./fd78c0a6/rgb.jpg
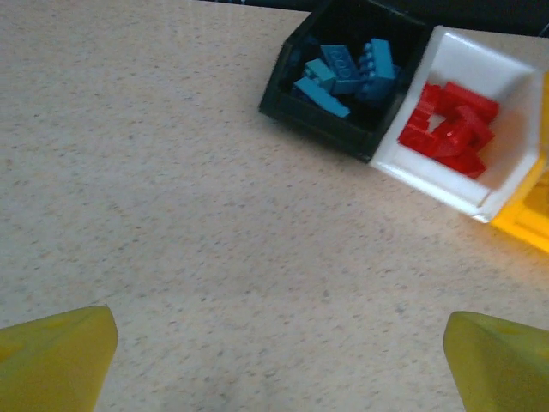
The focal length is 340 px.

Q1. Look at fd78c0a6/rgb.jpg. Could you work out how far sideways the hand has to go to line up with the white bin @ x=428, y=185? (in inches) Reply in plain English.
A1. 5.3 inches to the right, more or less.

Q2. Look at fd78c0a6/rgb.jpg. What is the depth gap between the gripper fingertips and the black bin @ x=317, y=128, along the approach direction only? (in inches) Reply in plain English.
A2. Roughly 10.1 inches.

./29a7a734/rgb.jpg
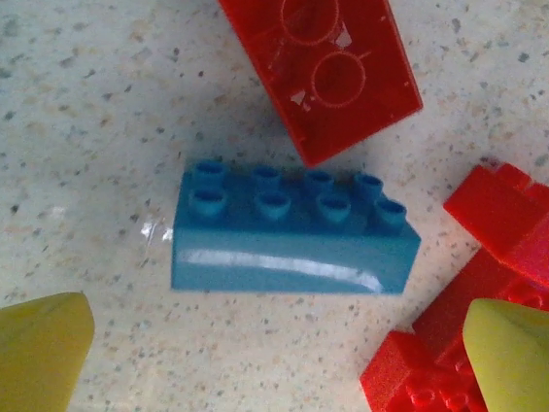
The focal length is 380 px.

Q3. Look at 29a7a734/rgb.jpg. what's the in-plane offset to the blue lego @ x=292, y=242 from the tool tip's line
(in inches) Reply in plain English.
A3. Adjust 0.1 inches to the right and 0.7 inches up.

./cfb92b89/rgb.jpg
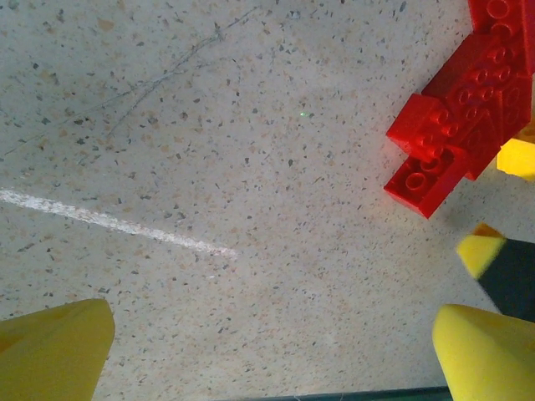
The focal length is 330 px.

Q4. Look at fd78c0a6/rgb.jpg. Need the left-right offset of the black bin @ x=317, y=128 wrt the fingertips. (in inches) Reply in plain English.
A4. Looks like 1.4 inches to the right.

